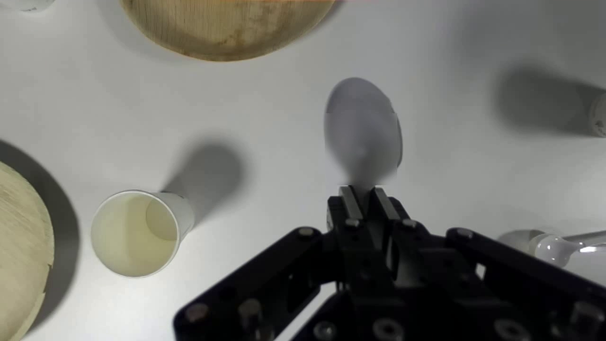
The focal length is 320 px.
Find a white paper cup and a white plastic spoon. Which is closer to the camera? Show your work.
White paper cup: pixel (135, 235), depth ~ 33.5 cm
White plastic spoon: pixel (360, 130), depth ~ 16.7 cm
Depths: 16.7 < 33.5
Answer: white plastic spoon
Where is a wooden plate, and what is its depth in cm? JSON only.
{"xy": [227, 30], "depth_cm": 36.2}
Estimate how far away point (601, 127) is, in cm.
36.2
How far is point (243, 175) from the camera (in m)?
0.374
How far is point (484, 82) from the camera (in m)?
0.380
